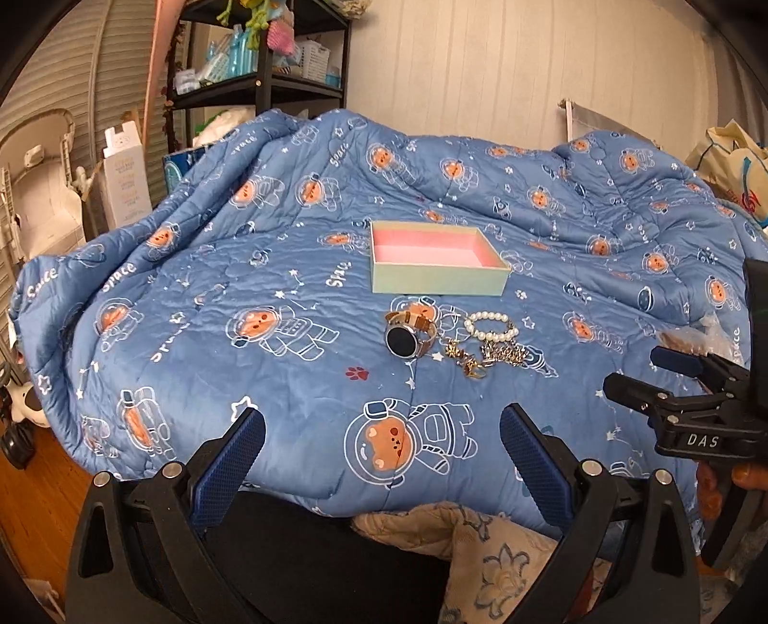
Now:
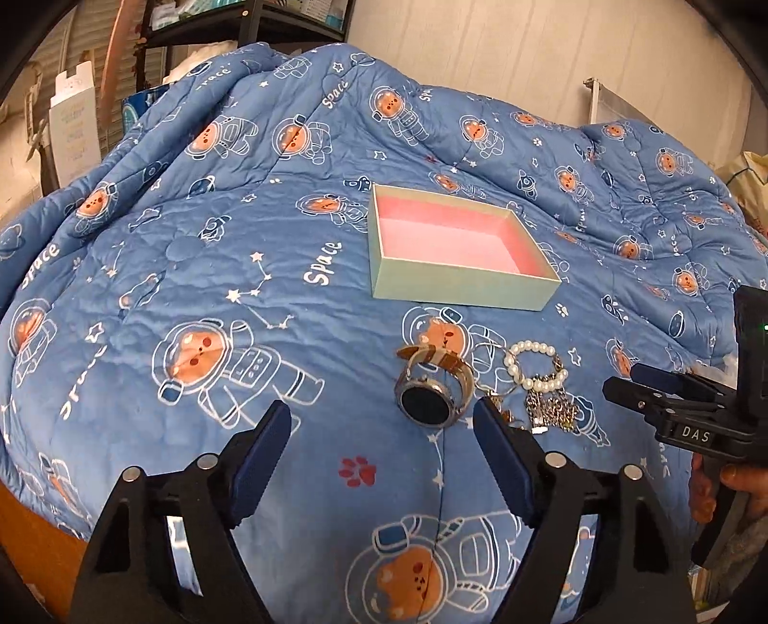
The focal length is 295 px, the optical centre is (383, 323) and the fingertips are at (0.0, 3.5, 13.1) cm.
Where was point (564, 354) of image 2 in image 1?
[517, 321]
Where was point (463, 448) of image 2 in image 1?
[429, 368]
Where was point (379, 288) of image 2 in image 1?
[375, 285]
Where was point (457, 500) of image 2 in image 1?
[423, 395]
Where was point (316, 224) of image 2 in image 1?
[332, 252]
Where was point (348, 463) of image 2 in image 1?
[351, 369]
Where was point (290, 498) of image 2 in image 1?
[313, 387]
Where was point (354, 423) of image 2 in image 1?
[356, 351]
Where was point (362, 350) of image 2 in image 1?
[363, 318]
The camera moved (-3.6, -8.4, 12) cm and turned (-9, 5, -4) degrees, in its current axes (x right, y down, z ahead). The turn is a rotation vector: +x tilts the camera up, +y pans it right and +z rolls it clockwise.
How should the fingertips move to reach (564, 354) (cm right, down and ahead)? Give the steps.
Match in image 1: (517, 321)
Lens distortion: too large to triangulate
Depth by eye ≈ 26.5 cm
Right of the camera ≈ 18.9 cm
Down from the camera ≈ 3.2 cm
Offset = (right, down, depth) − fingertips = (18.9, 3.2, 26.5) − (0.0, 3.5, 13.1) = (18.9, -0.3, 13.4) cm
Between the fingers? no
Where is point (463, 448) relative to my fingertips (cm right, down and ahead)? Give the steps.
Match in image 1: (429, 368)
Lens distortion: too large to triangulate
Depth by eye ≈ 18.3 cm
Right of the camera ≈ 5.5 cm
Down from the camera ≈ 8.5 cm
Offset = (right, down, depth) − fingertips = (5.5, 8.5, 18.3) − (0.0, 3.5, 13.1) = (5.5, 5.0, 5.2) cm
Between the fingers? no
